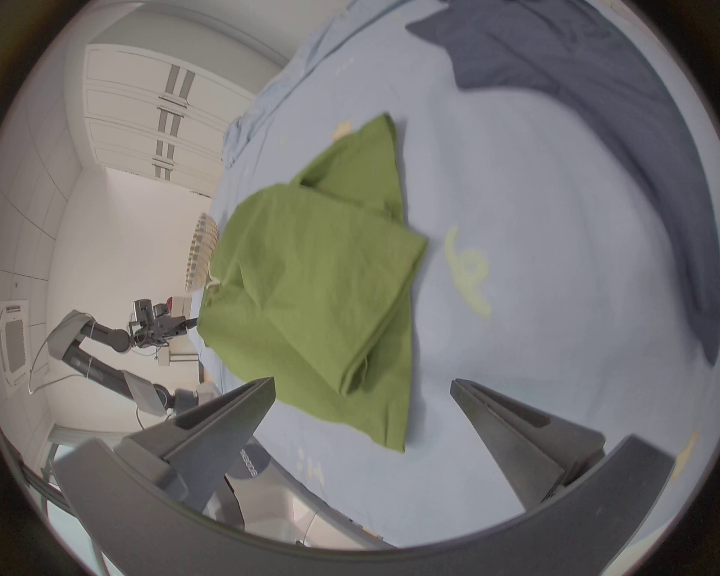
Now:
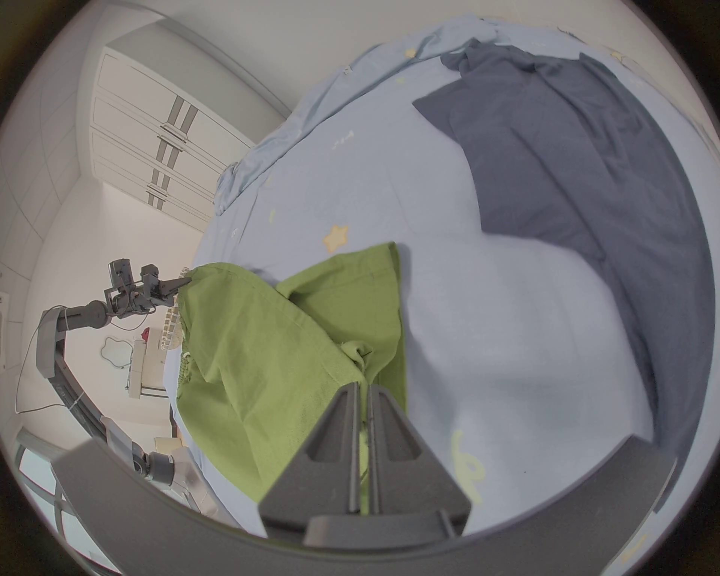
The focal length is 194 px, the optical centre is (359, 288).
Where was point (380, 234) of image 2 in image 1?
[378, 113]
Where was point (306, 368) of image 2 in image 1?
[315, 215]
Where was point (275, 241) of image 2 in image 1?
[287, 155]
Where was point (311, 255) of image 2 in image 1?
[319, 149]
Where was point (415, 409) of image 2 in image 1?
[413, 218]
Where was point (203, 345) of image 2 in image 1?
[224, 251]
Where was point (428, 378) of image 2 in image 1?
[422, 190]
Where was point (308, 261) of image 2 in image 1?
[317, 154]
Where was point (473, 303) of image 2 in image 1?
[454, 131]
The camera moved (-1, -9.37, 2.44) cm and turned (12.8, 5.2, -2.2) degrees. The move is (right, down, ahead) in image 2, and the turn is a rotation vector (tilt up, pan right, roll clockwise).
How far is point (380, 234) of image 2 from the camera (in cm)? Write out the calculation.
Same point in image 1: (378, 113)
Lens distortion: too large to triangulate
Depth ≈ 17.6 cm
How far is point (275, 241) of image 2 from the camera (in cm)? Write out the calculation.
Same point in image 1: (287, 155)
Lens distortion: too large to triangulate
Depth ≈ 29.9 cm
